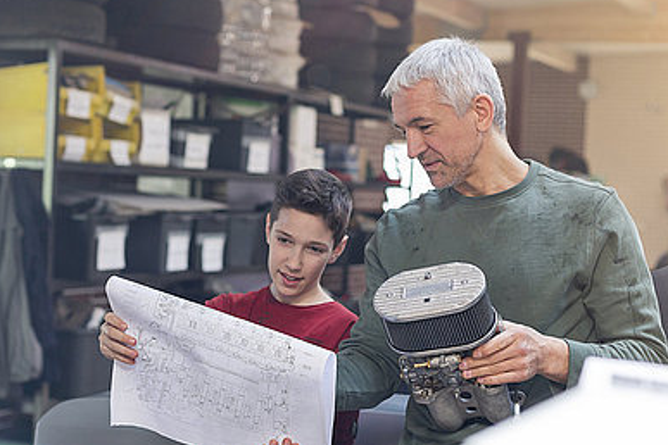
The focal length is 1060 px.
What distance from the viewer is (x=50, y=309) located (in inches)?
176

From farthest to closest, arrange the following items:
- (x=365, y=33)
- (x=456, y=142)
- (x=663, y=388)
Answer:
1. (x=365, y=33)
2. (x=456, y=142)
3. (x=663, y=388)

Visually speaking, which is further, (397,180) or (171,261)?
(397,180)

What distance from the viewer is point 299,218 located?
262cm

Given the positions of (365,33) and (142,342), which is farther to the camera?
(365,33)

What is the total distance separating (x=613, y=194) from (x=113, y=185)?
3.80 metres

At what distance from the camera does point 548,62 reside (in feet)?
48.1

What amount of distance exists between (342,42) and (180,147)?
6.38ft

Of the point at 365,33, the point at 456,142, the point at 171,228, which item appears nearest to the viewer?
the point at 456,142

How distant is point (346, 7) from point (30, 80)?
290cm

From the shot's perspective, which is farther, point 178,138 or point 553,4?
point 553,4

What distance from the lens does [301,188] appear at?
2638 millimetres

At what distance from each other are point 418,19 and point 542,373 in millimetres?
10503

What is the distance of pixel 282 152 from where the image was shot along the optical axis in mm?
6219

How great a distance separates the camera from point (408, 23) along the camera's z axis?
7.41 meters

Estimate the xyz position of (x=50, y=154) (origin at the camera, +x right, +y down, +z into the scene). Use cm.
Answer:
(-120, -29, 442)

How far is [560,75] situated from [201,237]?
36.6 feet

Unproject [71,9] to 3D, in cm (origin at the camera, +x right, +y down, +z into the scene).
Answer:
(-114, -93, 454)

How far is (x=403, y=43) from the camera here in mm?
7264

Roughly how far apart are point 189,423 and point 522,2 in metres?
10.6

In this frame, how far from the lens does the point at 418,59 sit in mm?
2195

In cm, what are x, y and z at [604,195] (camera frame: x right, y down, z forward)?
(53, -5, 213)

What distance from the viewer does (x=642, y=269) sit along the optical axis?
2097 millimetres
